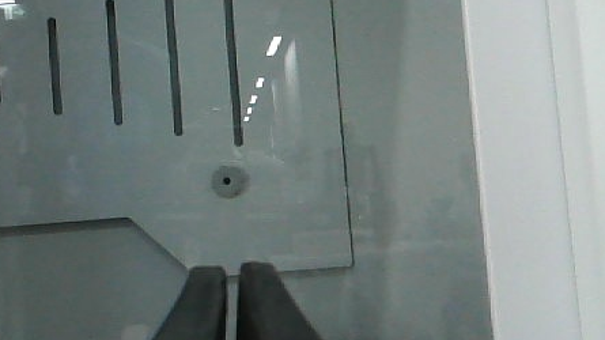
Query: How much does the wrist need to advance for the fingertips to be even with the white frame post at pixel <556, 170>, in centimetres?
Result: 19.2 cm
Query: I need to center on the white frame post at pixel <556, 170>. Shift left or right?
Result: right
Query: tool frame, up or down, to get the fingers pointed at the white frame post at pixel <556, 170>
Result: down
